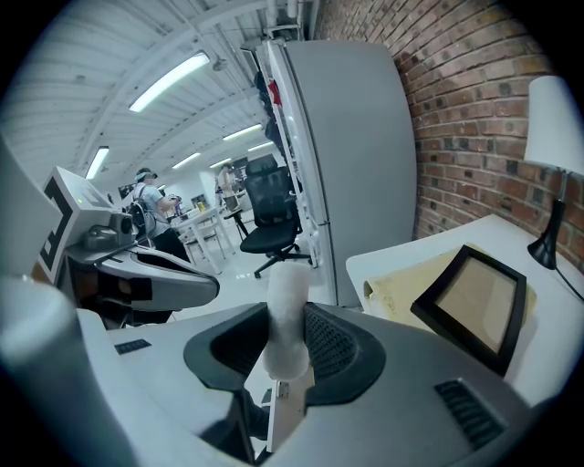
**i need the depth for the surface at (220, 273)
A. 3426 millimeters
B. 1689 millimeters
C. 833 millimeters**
B

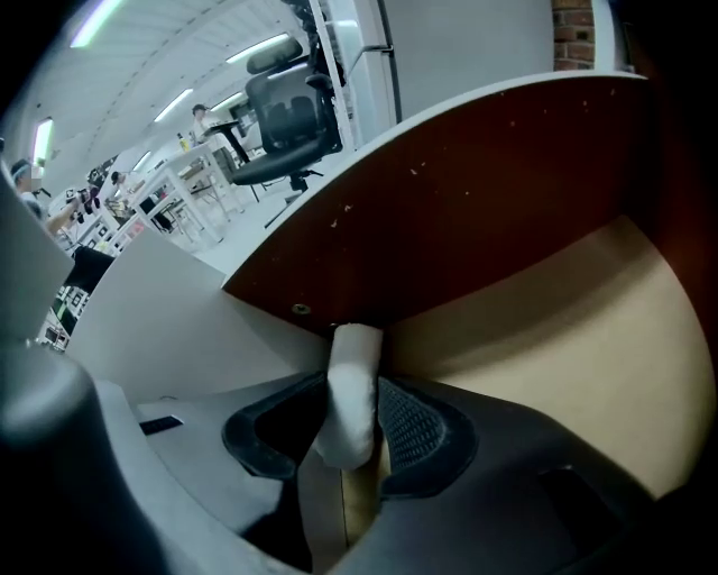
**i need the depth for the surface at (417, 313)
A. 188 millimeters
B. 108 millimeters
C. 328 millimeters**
B

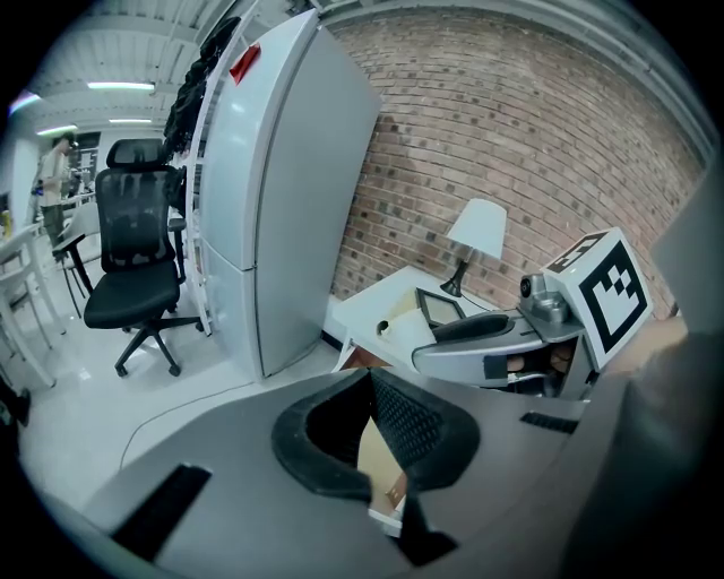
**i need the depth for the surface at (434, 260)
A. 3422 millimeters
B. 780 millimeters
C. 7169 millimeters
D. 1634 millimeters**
B

